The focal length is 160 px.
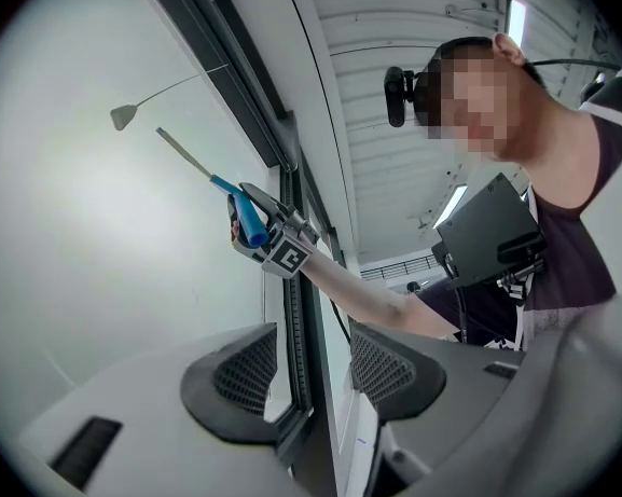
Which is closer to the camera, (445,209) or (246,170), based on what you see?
(246,170)

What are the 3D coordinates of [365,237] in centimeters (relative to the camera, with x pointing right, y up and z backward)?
(114.5, 22.5, -328.7)

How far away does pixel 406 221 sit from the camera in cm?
289.4

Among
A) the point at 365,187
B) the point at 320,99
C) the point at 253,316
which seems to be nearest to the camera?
the point at 253,316

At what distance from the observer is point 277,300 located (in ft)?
1.24

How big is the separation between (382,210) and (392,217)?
13.83 inches

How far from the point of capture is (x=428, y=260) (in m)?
4.81

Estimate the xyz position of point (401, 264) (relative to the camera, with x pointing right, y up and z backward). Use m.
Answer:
(2.923, -0.530, -4.852)

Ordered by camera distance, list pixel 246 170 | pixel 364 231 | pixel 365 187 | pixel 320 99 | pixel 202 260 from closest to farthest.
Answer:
pixel 202 260 → pixel 246 170 → pixel 320 99 → pixel 365 187 → pixel 364 231

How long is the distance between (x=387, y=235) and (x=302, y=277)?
334.8cm

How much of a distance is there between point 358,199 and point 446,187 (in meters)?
1.56

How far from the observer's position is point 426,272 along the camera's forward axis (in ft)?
15.95

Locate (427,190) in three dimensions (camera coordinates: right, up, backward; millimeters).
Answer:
(1841, 920, -2169)

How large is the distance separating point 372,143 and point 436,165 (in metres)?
1.07

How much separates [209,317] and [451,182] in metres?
3.21

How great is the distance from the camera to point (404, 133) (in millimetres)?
1372

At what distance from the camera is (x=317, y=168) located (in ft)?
4.81

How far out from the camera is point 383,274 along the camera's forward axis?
4.85 metres

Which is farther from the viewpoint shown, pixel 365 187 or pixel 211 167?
pixel 365 187

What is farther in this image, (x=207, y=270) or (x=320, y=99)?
(x=320, y=99)

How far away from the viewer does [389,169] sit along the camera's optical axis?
1.83m

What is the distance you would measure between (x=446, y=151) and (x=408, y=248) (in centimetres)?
301.3

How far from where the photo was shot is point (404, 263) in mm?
4837
